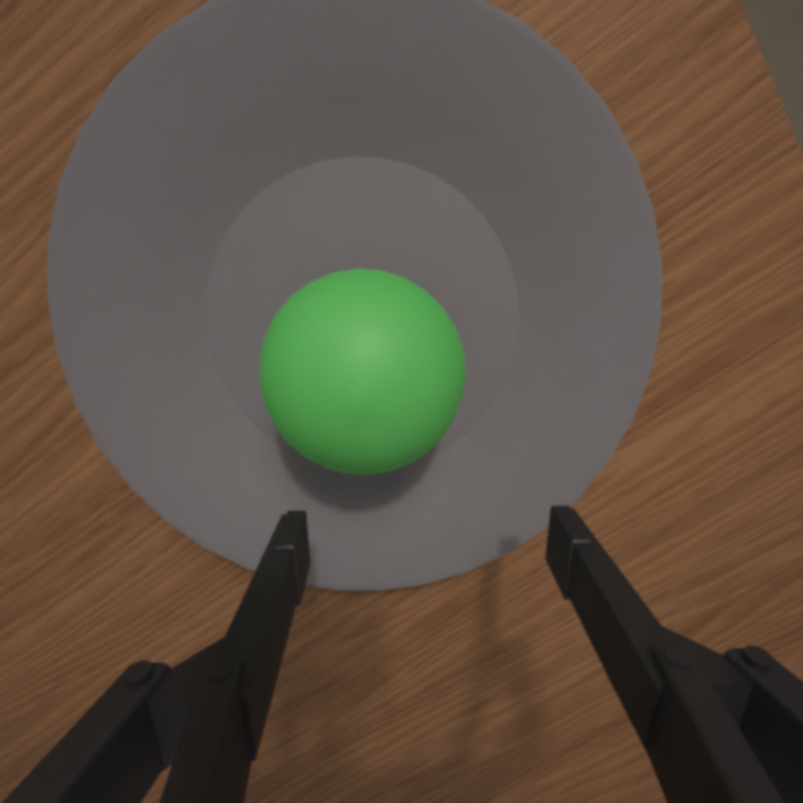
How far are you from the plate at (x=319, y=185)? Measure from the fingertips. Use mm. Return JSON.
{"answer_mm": 127}
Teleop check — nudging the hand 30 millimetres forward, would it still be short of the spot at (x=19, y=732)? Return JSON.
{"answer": true}
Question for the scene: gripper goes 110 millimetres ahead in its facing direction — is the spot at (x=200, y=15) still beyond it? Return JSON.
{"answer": false}
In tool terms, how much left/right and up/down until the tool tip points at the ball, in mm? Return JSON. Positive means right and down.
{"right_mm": -19, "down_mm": -52}
